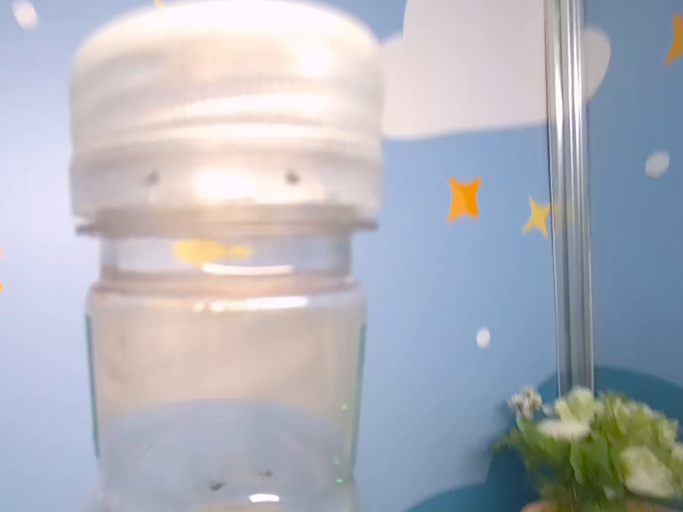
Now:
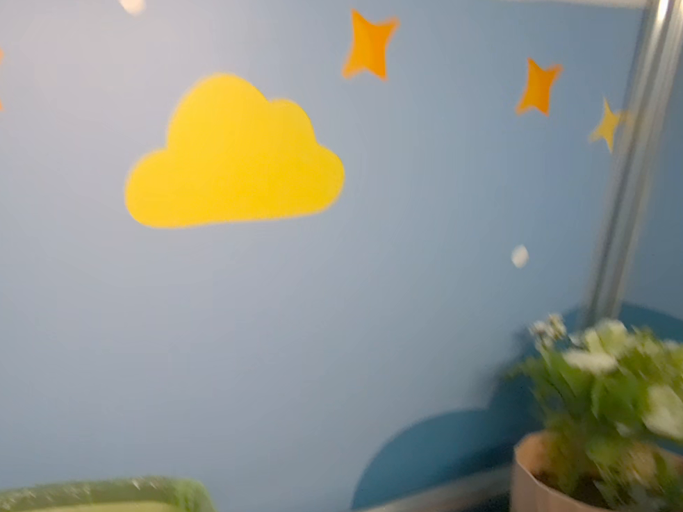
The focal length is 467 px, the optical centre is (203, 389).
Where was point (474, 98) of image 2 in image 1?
[408, 215]
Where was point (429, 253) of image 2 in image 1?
[395, 347]
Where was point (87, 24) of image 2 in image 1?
[69, 215]
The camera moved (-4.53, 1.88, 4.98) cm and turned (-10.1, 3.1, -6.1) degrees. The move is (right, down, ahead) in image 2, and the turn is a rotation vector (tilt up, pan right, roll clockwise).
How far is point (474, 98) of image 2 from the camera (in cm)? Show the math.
Same point in image 1: (408, 215)
Lens distortion: small, but non-square pixels can throw off triangulation
Depth by eye ≈ 53.1 cm
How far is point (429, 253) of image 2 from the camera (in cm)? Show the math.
Same point in image 1: (395, 347)
Lens distortion: small, but non-square pixels can throw off triangulation
Depth by eye ≈ 58.8 cm
